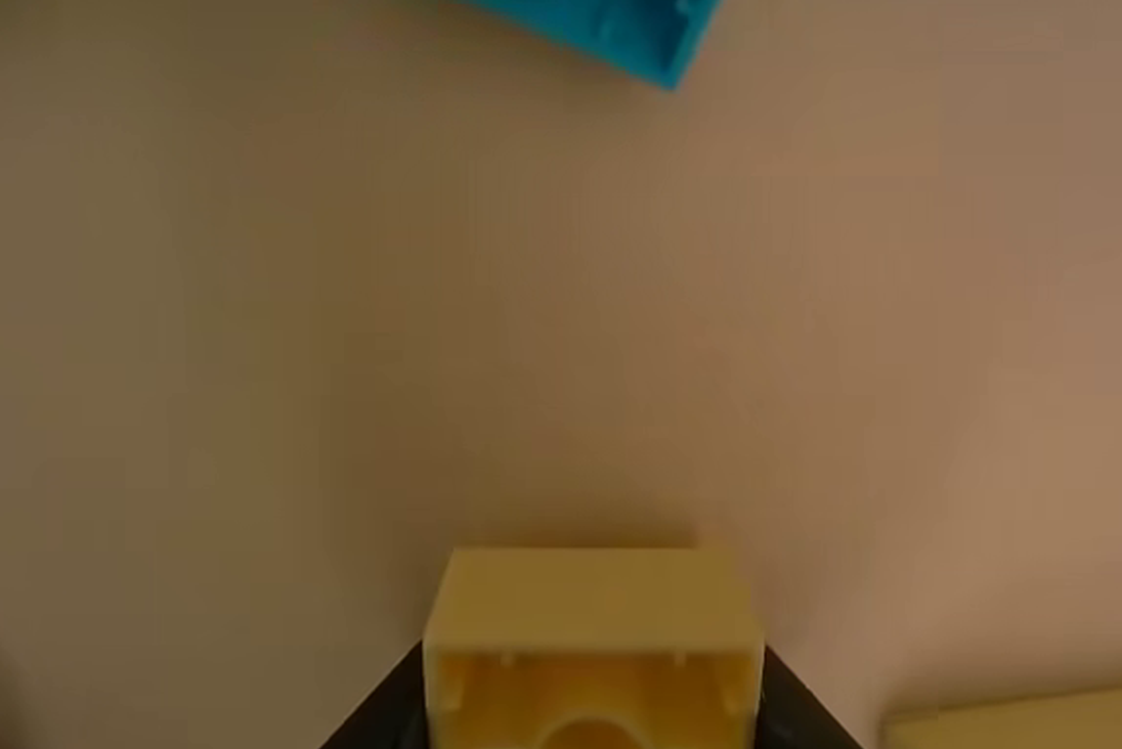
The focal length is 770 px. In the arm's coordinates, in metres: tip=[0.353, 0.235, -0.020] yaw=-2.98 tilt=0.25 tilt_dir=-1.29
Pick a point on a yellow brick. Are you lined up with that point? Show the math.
Yellow brick: pixel (593, 601)
Where the gripper would land: (583, 679)
Gap right in the picture ≈ 0.002 m
Gap up in the picture ≈ 0.017 m
Picture right, in the arm's axes = (cos(yaw), sin(yaw)) = (cos(-2.98), sin(-2.98)) = (-0.987, -0.161)
Picture up, in the arm's axes = (-sin(yaw), cos(yaw)) = (0.161, -0.987)
Move = gap right · picture right + gap up · picture up = 0.002 · (-0.987, -0.161) + 0.017 · (0.161, -0.987) = (0.001, -0.017) m
Goal = tip + move = (0.353, 0.235) + (0.001, -0.017) = (0.354, 0.218) m
Length of the move = √(0.001² + (-0.017)²) = 0.017 m
Lined up (within 0.02 m)? 0.017 < 0.02, so yes
